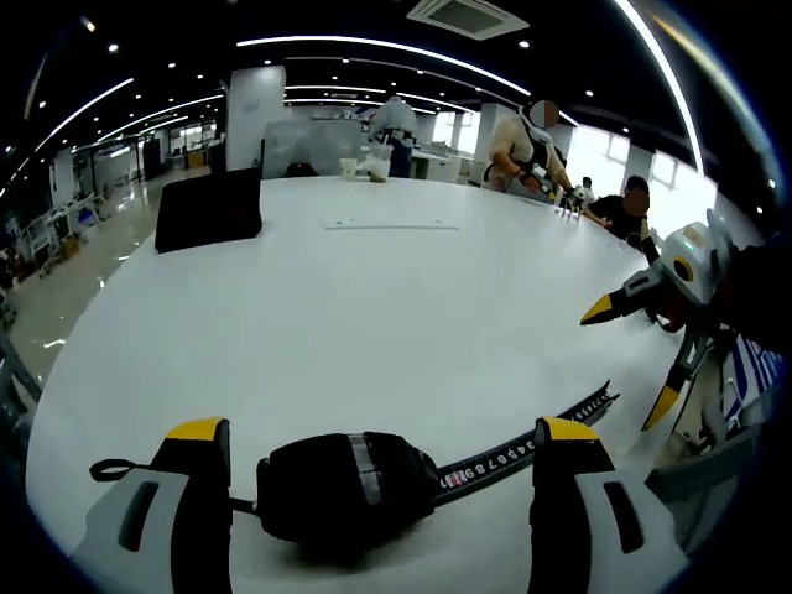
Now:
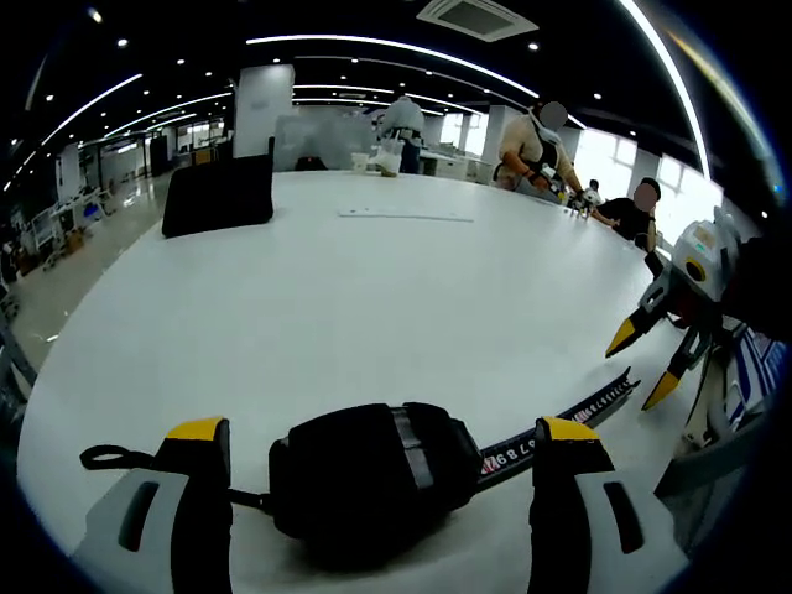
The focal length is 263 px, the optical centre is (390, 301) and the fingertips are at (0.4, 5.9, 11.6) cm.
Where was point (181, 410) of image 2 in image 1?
[180, 415]
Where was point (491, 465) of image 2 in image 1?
[460, 479]
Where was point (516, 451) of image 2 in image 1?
[506, 456]
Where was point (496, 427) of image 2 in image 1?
[478, 436]
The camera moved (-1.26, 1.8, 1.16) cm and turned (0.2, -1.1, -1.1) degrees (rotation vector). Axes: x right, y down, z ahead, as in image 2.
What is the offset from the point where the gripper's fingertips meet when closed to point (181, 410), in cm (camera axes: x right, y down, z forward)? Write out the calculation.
Same point in image 1: (180, 415)
Lens distortion: too large to triangulate
Depth by eye ~ 13.2 cm
Right of the camera ~ -15.1 cm
Down from the camera ~ 7.9 cm
Offset = (right, down, depth) - fingertips = (-15.1, 7.9, 13.2) - (0.4, 5.9, 11.6) = (-15.5, 2.0, 1.6) cm
Between the fingers? no
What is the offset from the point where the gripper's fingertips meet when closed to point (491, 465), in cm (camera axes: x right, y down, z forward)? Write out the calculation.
Same point in image 1: (460, 479)
Lens distortion: too large to triangulate
Depth by eye ~ 13.2 cm
Right of the camera ~ 6.4 cm
Down from the camera ~ 10.3 cm
Offset = (right, down, depth) - fingertips = (6.4, 10.3, 13.2) - (0.4, 5.9, 11.6) = (6.0, 4.4, 1.6) cm
Between the fingers? no
